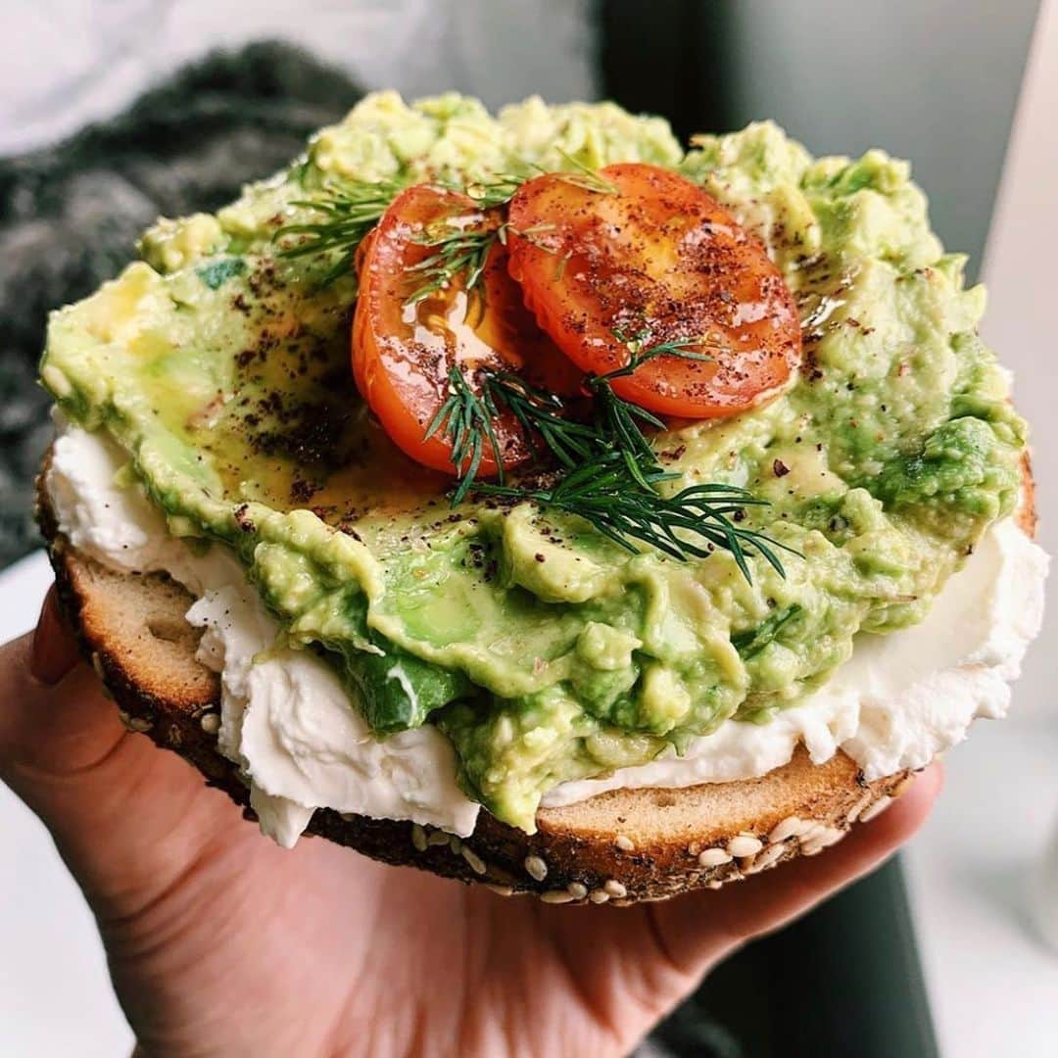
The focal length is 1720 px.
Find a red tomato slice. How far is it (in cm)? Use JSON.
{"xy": [653, 288], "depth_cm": 18.9}
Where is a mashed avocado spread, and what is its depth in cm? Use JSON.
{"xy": [530, 574], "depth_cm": 17.3}
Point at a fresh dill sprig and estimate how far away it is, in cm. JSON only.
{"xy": [621, 467], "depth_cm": 18.2}
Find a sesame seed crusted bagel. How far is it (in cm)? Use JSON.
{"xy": [498, 853], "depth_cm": 19.6}
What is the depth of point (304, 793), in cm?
18.1
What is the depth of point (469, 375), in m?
0.189
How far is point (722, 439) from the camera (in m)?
0.186
